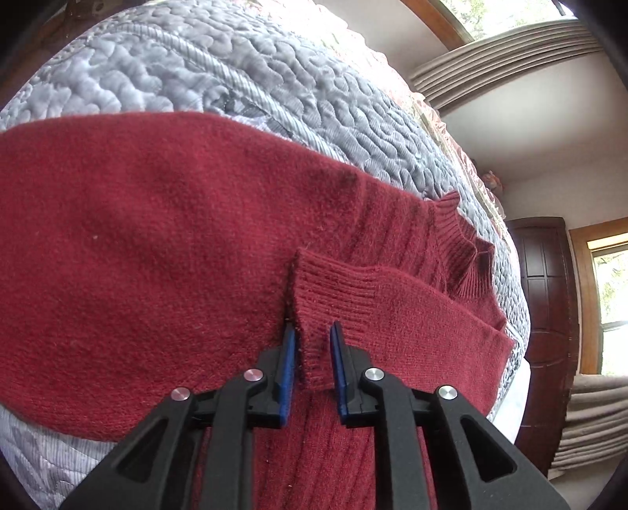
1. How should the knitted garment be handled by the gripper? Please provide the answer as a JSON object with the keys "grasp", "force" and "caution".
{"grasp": "Pinch a folded layer of the fabric between the two fingers", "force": "gentle", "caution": "Lift slowly so that the knit is not stretched or snagged"}
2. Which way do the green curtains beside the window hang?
The curtains are beige or grey, not green.
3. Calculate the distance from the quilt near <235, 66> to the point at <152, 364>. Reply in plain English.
Taking depth into account, the quilt near <235, 66> and the point at <152, 364> are 7.7 in apart.
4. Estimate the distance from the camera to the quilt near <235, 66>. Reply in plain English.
Measured from the camera, the quilt near <235, 66> is 4.9 in away.
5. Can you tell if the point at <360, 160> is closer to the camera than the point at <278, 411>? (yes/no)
No
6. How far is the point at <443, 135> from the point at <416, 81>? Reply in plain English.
Measured in 3D, the distance from the point at <443, 135> to the point at <416, 81> is 20.6 in.
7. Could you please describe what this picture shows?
The picture shows a two-fingered black gripper positioned over a red knitted sweater lying on a grey quilted bed cover, with windows, curtains and a dark wooden panelled piece in the background.
